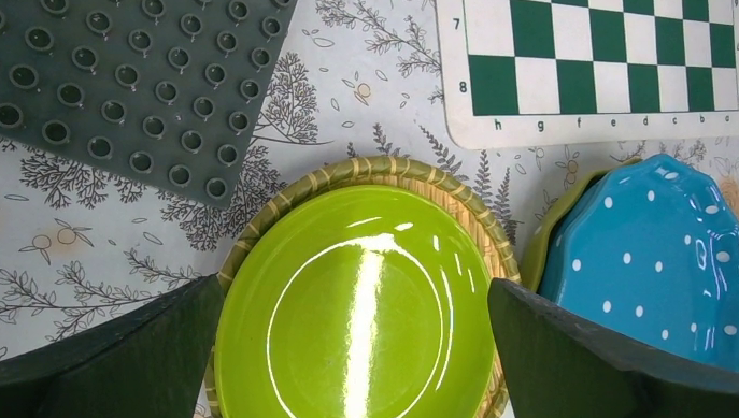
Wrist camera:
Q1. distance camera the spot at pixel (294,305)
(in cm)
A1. 20.8 cm

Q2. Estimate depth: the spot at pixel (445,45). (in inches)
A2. 10.8 in

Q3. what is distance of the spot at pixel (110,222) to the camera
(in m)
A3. 0.193 m

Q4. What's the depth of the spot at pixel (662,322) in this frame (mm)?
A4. 315 mm

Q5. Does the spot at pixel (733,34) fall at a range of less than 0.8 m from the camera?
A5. Yes

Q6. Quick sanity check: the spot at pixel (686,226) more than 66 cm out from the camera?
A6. No

